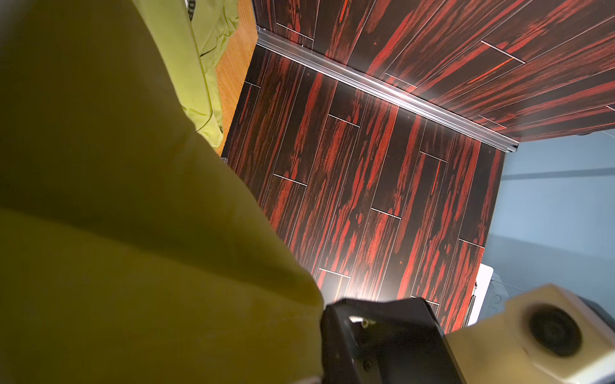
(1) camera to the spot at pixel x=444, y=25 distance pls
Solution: about 43.4 centimetres
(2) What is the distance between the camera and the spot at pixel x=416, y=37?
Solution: about 48.6 centimetres
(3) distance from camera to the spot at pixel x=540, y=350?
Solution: about 11.0 centimetres
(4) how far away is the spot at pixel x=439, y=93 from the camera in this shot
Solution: about 65.1 centimetres
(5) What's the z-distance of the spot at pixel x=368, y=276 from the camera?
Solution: about 72.2 centimetres
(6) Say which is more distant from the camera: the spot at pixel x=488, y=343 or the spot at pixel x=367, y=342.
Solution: the spot at pixel x=488, y=343
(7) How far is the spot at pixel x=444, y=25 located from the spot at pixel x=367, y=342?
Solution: about 55.7 centimetres
